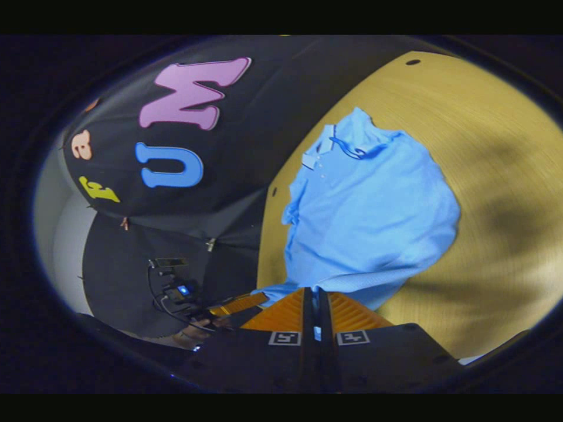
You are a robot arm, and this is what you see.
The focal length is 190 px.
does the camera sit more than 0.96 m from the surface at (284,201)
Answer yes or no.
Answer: No.
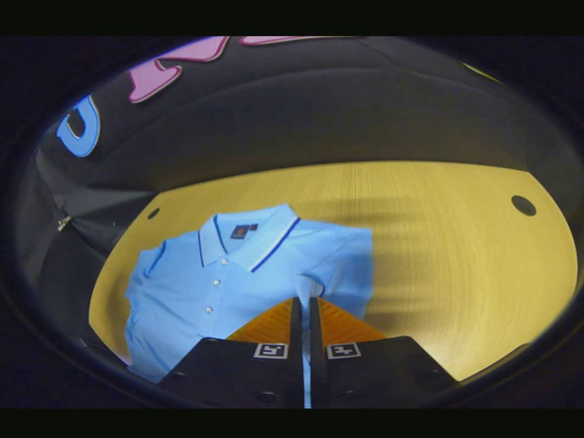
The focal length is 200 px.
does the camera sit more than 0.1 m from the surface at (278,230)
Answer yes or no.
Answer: Yes.
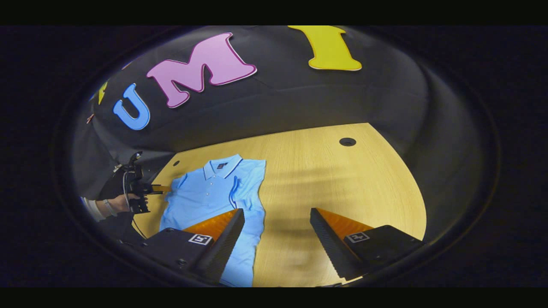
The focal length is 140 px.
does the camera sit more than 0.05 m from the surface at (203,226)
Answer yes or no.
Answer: Yes.
